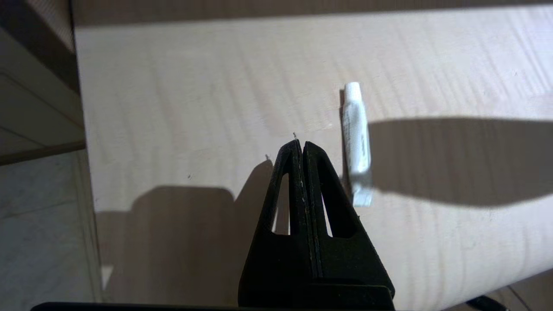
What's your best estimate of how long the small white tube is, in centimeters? around 7.4 cm
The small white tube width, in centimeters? around 1.4 cm
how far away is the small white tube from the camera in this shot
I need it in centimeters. around 16.8 cm
